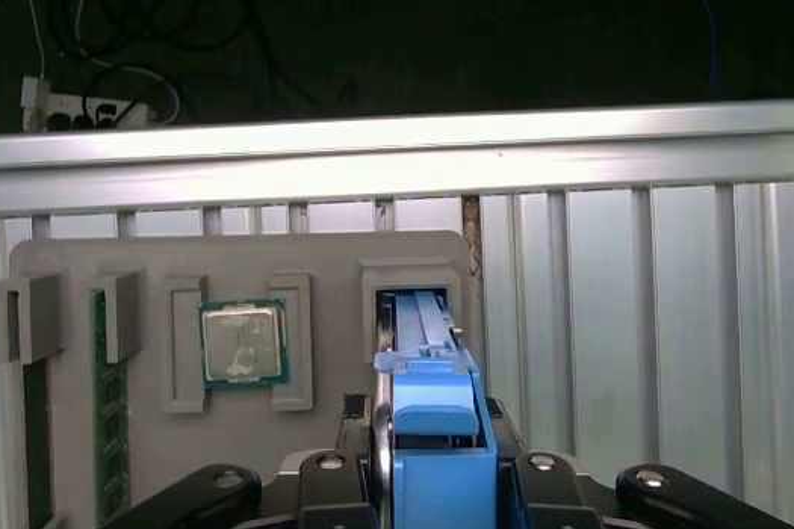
Q: If the box drawn around the disk is expanded until it covers the processor chip seen at (241, 342) too, which vertical edge of the box stays where it was, the left or right one?
A: right
Q: To find the processor chip seen at (241, 342) in the image after spotting the disk, should I look right or left?
A: left
